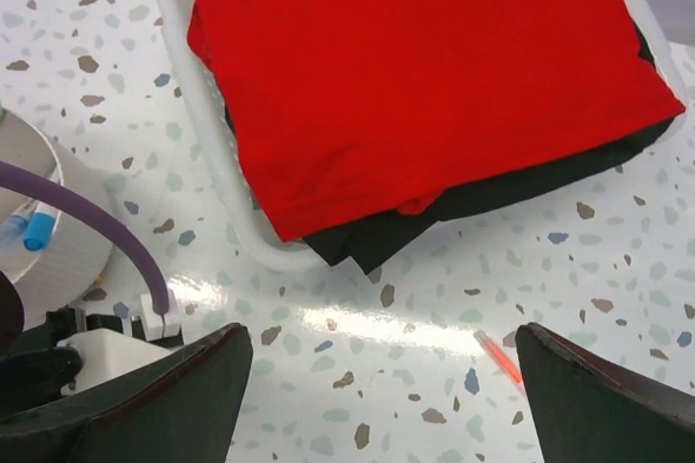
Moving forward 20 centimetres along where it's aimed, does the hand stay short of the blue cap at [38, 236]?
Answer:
no
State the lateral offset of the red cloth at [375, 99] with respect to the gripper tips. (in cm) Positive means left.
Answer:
+0.5
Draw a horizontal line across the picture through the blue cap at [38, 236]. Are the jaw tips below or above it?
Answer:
below
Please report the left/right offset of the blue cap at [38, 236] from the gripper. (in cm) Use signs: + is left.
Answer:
+22.1
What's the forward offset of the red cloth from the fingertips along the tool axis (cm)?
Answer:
16.5
